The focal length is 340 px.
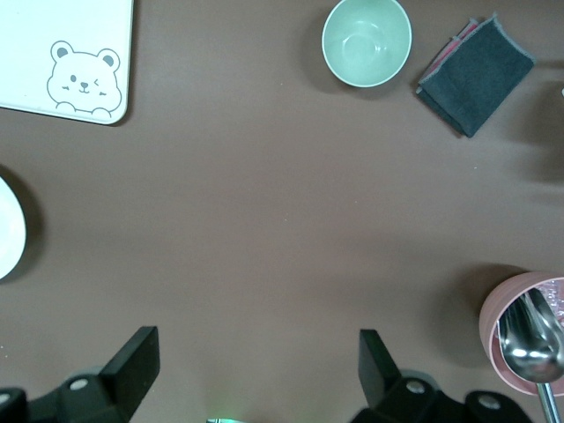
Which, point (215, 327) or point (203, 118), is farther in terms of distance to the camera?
point (215, 327)

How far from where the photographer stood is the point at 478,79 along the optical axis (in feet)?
1.603

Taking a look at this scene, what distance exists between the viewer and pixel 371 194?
21.41 inches

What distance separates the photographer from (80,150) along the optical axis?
1.778ft

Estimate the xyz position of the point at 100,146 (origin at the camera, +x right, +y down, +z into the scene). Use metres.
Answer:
(-0.294, -0.105, 0.540)

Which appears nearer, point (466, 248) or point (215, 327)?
point (466, 248)

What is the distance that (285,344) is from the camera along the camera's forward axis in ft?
1.974

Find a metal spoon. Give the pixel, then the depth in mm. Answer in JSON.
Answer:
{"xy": [524, 331], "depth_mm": 523}

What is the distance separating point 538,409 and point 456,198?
1.392 ft

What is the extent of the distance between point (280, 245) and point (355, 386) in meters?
0.298

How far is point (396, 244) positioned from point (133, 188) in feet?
1.439

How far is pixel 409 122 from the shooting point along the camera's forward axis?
0.520m

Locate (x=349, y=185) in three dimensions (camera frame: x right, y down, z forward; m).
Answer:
(0.103, -0.043, 0.542)

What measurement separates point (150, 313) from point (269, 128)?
1.247 ft

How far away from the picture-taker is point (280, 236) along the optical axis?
562 mm

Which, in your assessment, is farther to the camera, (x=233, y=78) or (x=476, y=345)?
(x=476, y=345)

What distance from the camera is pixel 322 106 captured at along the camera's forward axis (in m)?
0.518

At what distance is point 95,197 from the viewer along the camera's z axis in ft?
1.829
